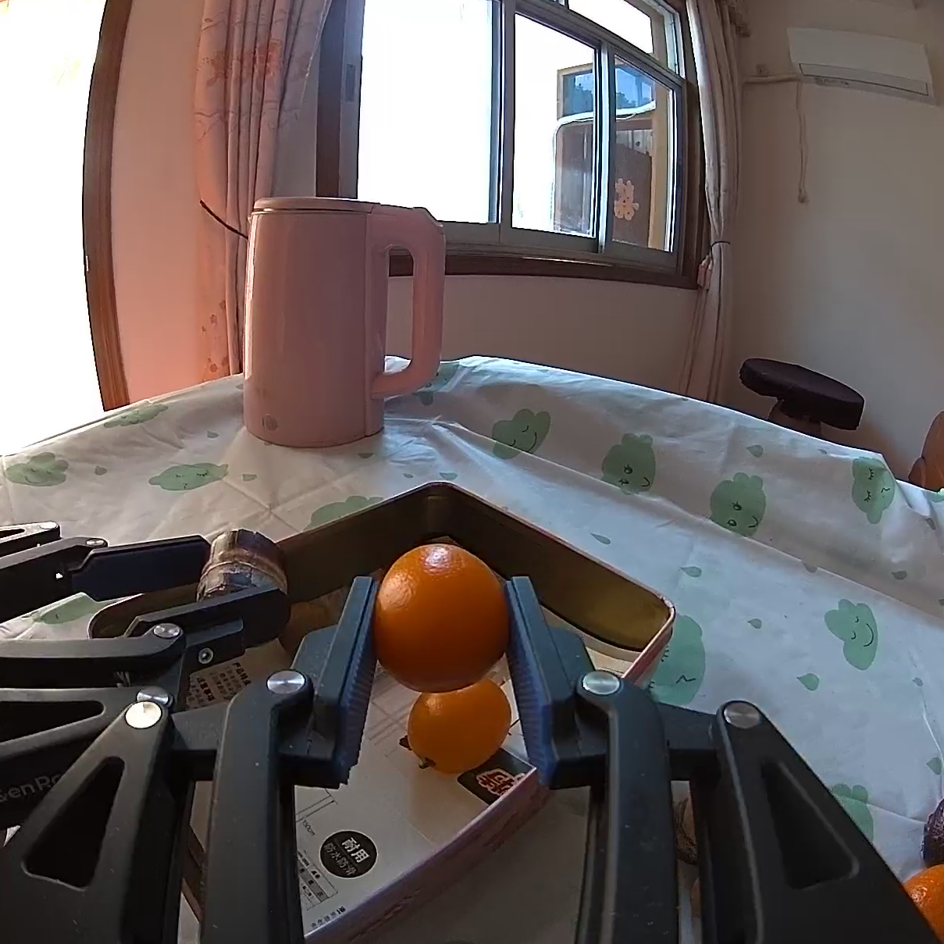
Depth reading at the pink kettle at pixel (x=316, y=286), in cm?

~36.3 cm

narrower than 5.1 cm, the mandarin at pixel (x=442, y=618)?

Yes

Depth estimate for the mandarin at pixel (x=442, y=618), please. Use cm.

~10.3 cm

